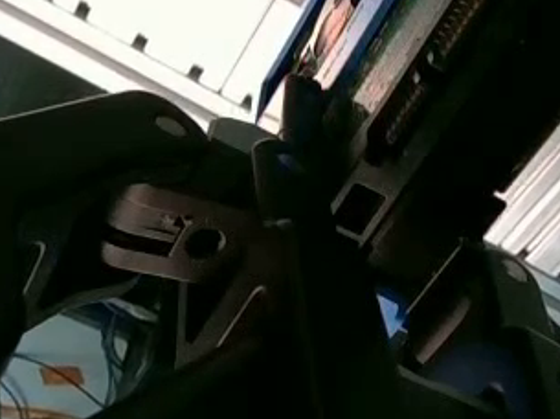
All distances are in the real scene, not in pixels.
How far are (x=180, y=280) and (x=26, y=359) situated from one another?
1.58 m

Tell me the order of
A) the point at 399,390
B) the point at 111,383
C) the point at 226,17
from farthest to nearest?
the point at 111,383 → the point at 226,17 → the point at 399,390

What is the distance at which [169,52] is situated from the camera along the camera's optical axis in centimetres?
47.4

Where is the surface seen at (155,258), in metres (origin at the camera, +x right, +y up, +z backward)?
(-0.019, -0.007, -0.113)

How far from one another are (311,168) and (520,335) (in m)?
0.04

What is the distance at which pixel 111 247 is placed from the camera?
0.361 feet

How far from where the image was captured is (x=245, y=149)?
126 mm

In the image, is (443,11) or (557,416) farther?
(443,11)

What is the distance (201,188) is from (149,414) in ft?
0.16

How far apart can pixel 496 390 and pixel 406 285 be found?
35mm

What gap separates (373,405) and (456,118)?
5.6 cm

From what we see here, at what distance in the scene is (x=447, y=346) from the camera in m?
0.12

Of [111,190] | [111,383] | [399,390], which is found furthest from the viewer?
[111,383]

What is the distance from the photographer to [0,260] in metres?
0.08

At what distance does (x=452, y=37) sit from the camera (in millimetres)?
116

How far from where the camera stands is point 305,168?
0.12 meters

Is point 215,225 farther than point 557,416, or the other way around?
point 215,225

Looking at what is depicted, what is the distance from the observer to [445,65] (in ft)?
0.39

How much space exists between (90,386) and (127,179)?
5.266ft

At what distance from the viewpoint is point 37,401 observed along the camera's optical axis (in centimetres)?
164.2

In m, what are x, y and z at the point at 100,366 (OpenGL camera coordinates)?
(-0.386, -0.338, -1.575)

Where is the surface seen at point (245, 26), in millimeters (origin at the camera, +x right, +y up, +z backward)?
(-22, 116, -462)

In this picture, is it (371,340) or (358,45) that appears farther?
(358,45)
